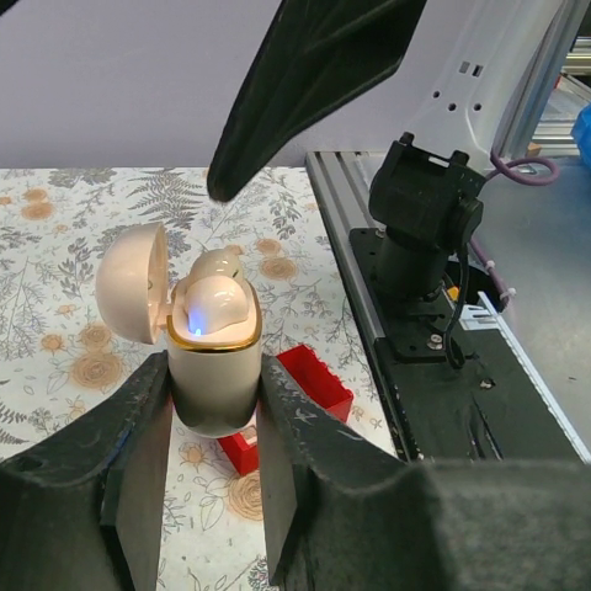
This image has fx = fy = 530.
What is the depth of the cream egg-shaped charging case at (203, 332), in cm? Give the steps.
True span ≈ 5.1 cm
Edges: (125, 231), (256, 399)
Span in the image = sqrt((256 - 125)^2 + (399 - 231)^2) = 213 px
Depth = focal length * true span / span in the image = 530 * 5.1 / 213 = 12.7 cm
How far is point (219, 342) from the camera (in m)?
0.12
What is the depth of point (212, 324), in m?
0.12
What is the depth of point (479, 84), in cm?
39.5
